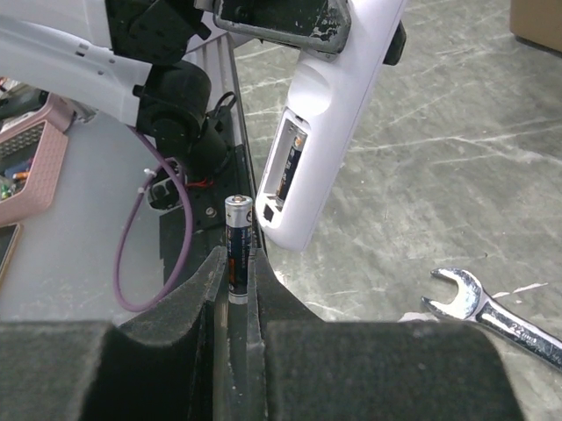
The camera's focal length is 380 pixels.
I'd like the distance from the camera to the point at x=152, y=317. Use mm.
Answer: Approx. 78 millimeters
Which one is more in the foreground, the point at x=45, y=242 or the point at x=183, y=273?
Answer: The point at x=183, y=273
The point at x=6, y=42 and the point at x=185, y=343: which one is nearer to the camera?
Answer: The point at x=185, y=343
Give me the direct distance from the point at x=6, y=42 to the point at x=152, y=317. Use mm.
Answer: Approx. 375 millimeters
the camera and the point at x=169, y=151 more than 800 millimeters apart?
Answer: Nope
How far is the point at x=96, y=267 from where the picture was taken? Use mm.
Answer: Approx. 485 millimeters
